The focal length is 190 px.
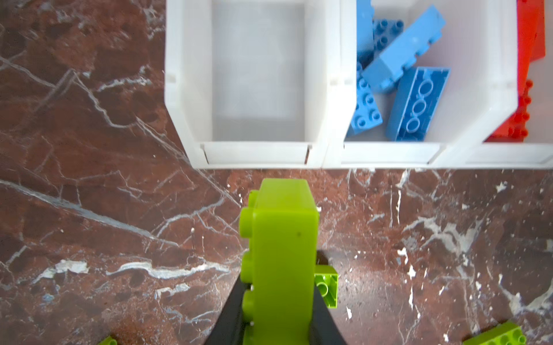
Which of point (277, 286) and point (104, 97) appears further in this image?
point (104, 97)

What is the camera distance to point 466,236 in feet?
0.736

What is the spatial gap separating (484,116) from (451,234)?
13.8 cm

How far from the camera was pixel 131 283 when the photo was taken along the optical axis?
0.204 m

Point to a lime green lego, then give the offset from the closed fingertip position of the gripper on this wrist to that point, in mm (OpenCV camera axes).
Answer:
(282, 262), offset (3, -25, -35)

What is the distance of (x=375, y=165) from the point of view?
7.25 inches

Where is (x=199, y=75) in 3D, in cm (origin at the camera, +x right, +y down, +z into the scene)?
(-6.6, -7.9, 16.9)

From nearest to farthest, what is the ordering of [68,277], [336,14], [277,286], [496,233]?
[277,286], [336,14], [68,277], [496,233]

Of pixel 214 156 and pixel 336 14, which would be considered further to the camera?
pixel 214 156

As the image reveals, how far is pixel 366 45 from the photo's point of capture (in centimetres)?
18.3

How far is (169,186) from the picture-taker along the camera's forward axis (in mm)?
206

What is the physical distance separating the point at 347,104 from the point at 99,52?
25.6 centimetres

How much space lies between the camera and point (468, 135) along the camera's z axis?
0.160 metres

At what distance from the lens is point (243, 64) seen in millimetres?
208

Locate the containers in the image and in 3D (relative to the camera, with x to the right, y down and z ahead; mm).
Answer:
(257, 155), at (-16, -13, 172)

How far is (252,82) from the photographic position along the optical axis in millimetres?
209

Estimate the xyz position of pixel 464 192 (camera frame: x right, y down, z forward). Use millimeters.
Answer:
(220, 23, 225)

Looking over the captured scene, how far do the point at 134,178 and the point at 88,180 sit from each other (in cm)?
4.6

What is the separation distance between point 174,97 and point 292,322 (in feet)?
0.450
